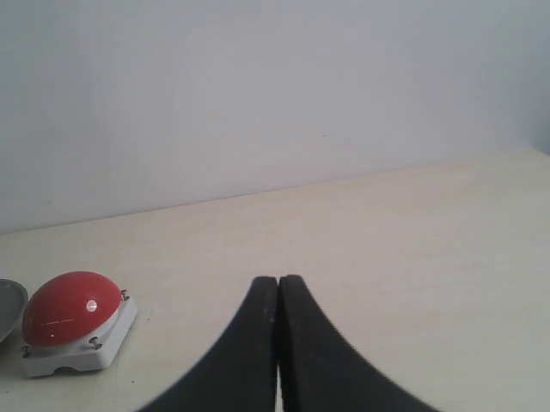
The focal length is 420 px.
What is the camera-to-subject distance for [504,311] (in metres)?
0.389

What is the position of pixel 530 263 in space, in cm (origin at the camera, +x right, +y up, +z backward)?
(26.6, -7.6, -44.2)

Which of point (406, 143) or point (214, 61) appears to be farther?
point (406, 143)

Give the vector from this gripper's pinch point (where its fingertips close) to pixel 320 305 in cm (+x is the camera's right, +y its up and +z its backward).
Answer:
(4.7, -8.4, -31.3)

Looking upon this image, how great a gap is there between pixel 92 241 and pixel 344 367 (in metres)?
0.633

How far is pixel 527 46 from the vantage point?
0.614 m

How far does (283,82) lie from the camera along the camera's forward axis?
2.027ft

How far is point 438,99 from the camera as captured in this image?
2.113ft

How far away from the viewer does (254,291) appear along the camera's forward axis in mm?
105

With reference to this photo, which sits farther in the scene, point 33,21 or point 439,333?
point 33,21

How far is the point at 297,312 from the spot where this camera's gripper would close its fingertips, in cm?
2.7

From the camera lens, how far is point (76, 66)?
591mm

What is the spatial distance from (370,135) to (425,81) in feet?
0.361

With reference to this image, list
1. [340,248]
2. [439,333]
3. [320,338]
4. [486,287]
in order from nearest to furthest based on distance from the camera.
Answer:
[320,338]
[439,333]
[486,287]
[340,248]

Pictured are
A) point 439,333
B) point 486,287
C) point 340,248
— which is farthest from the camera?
point 340,248

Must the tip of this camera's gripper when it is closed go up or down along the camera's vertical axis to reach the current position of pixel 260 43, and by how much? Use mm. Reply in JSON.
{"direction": "up", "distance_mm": 239}

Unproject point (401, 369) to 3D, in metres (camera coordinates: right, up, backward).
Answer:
(0.105, -0.146, -0.349)

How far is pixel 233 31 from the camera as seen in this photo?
580mm

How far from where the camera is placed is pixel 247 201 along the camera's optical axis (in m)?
0.681

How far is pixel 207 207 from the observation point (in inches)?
26.93

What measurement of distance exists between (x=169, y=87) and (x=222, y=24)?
117 millimetres

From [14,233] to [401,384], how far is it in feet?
2.141

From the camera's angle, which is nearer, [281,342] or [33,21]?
[281,342]

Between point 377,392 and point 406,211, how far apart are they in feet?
1.756

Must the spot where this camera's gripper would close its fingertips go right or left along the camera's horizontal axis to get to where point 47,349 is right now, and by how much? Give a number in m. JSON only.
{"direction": "left", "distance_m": 0.211}

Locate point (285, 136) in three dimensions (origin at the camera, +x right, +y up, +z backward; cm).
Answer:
(1.9, 8.5, -65.8)

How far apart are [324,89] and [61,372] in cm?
47.9
